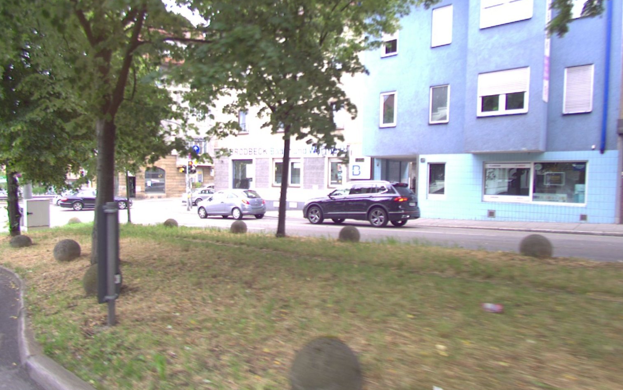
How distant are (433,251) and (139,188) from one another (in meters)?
38.4

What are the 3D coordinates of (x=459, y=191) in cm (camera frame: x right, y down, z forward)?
(624, -15, 1779)

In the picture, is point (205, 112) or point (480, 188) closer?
point (205, 112)

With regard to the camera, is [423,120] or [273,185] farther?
[273,185]

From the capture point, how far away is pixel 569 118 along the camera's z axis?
15293 millimetres

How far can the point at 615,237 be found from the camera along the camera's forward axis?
11411 millimetres

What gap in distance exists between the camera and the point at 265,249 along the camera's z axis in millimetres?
8322

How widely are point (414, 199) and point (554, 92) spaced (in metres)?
6.49

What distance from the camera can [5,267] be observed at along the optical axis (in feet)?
26.3

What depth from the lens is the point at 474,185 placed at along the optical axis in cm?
1741

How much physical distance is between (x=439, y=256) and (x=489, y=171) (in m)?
11.8

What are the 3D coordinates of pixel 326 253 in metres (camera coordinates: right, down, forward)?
(0.27, 1.05, 7.56)

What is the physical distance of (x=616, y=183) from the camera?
14535mm

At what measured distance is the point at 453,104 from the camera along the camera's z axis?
1785cm

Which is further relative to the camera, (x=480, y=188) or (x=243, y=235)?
(x=480, y=188)

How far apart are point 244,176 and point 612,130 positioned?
22249 mm

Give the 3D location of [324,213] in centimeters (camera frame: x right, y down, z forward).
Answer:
(46, 68, 1602)

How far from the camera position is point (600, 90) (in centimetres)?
1474

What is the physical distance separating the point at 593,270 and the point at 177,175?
41.6 meters

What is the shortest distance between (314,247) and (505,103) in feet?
45.9

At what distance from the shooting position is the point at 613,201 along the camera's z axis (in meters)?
14.6

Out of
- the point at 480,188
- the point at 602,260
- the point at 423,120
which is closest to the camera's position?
the point at 602,260

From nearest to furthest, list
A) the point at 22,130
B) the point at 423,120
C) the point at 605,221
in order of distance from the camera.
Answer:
the point at 22,130, the point at 605,221, the point at 423,120
